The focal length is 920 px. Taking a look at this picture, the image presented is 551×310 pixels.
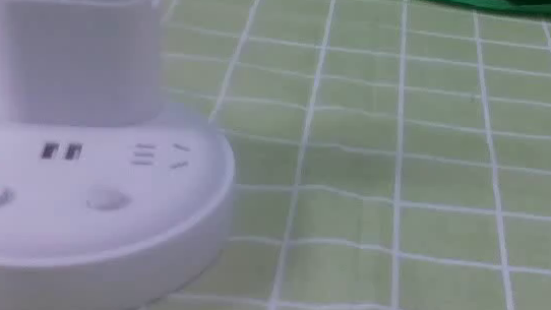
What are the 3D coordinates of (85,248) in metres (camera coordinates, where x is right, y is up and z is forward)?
(-0.067, -0.034, 0.346)

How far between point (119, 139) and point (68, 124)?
23mm

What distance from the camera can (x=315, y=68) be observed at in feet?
1.784

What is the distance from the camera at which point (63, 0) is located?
15.01 inches

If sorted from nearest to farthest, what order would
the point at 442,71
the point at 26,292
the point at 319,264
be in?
the point at 26,292 < the point at 319,264 < the point at 442,71

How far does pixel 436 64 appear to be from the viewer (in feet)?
1.828

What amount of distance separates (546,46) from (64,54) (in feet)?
1.083

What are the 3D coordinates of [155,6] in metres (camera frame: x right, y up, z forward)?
(-0.048, 0.060, 0.394)

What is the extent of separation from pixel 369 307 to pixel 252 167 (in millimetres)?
110

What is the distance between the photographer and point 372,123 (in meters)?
0.493

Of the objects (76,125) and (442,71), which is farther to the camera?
(442,71)

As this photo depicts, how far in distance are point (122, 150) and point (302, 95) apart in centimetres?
14.4

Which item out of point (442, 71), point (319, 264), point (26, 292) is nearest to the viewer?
point (26, 292)

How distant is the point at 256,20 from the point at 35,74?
223 millimetres

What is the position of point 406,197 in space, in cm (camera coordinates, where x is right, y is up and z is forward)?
(6.1, -2.0, 43.3)

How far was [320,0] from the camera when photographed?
0.629m

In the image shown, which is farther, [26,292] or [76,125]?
[76,125]

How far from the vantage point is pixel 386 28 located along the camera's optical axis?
1.959ft

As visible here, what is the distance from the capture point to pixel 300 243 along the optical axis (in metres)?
0.399

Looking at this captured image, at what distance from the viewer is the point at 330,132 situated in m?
0.482

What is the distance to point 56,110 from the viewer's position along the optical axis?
0.405 metres

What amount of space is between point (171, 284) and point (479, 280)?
12.7cm
